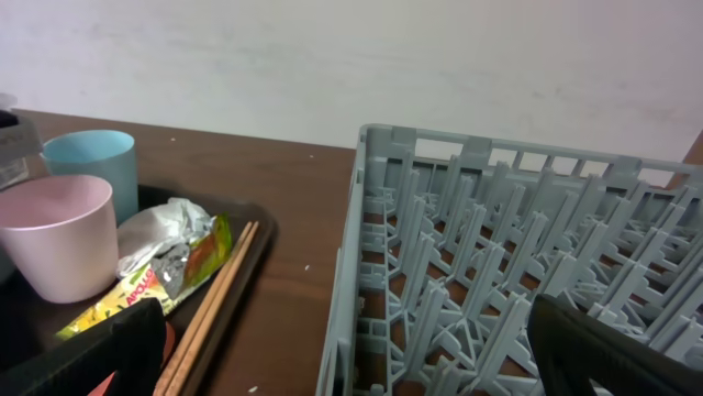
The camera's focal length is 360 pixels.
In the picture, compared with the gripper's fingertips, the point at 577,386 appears lower.
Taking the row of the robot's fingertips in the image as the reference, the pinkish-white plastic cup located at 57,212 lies above it.
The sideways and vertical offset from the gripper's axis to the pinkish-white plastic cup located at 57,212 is 233 millimetres to the left and 58 millimetres down.
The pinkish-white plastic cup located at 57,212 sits 299 millimetres from the gripper's fingertips.
